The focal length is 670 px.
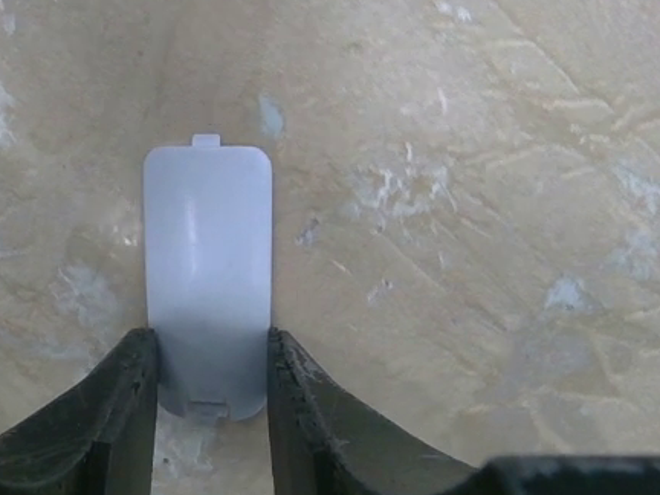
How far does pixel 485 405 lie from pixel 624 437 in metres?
0.034

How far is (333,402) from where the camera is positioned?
99 mm

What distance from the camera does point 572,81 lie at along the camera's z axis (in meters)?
0.142

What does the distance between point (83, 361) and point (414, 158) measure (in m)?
0.088

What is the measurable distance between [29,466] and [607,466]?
57 mm

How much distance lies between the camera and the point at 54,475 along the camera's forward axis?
6.2cm

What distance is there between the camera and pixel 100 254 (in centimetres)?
14.3

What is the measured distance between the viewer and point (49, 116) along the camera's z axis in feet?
0.435

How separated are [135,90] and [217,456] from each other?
0.089 metres

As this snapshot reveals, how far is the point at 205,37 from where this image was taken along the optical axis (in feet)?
0.431

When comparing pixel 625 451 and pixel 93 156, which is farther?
pixel 625 451

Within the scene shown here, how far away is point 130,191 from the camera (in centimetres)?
13.9

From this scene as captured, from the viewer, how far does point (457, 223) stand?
0.488 ft

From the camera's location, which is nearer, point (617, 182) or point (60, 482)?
point (60, 482)

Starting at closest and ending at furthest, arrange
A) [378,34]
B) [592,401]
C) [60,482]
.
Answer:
1. [60,482]
2. [378,34]
3. [592,401]

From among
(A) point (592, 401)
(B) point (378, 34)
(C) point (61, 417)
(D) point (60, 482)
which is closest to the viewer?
(D) point (60, 482)

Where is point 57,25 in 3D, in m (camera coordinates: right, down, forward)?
(-0.056, -0.045, 0.127)

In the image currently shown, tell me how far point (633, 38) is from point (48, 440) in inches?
5.13

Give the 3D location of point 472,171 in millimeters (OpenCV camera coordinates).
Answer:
(29, -16, 146)

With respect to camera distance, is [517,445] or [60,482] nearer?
[60,482]

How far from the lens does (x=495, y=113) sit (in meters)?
0.142

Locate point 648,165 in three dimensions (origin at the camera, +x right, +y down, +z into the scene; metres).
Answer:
(0.065, -0.017, 0.149)

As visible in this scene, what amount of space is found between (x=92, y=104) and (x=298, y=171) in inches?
1.80
